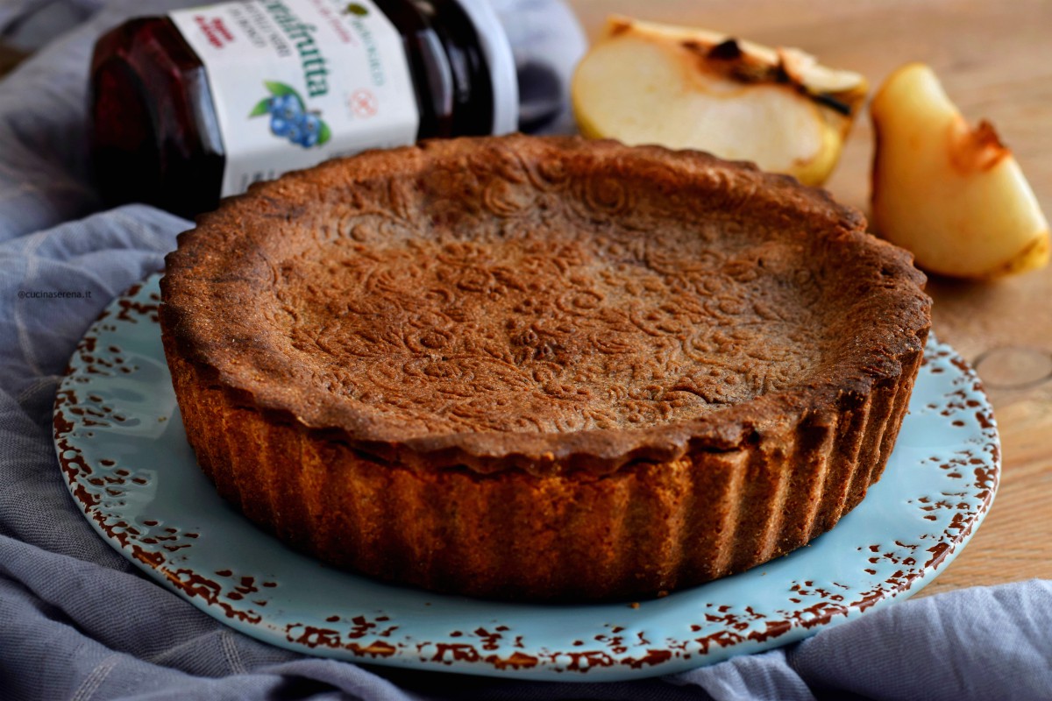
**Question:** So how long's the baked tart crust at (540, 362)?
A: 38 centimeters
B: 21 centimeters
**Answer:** B

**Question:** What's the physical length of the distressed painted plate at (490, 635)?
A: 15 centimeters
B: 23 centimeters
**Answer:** B

